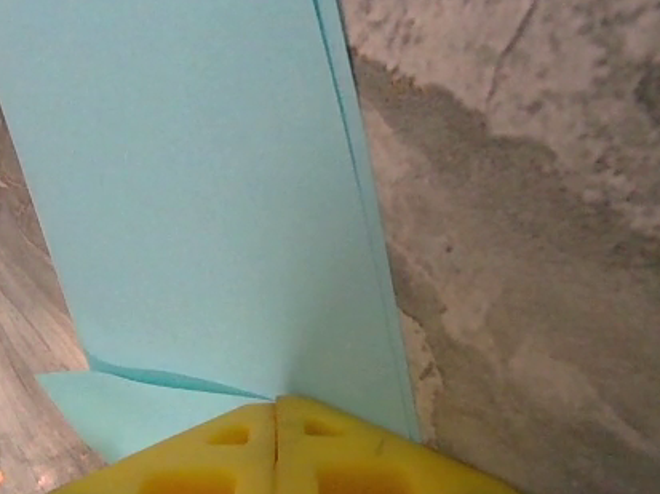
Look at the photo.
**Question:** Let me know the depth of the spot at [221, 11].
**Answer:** Around 3.0 inches.

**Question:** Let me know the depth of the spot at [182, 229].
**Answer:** Around 4.0 inches.

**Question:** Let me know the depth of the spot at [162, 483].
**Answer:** Around 2.8 inches.

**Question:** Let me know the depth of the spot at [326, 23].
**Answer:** Around 2.6 inches.

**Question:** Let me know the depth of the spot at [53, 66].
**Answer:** Around 4.6 inches.

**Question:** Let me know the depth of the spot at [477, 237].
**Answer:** Around 2.5 inches.

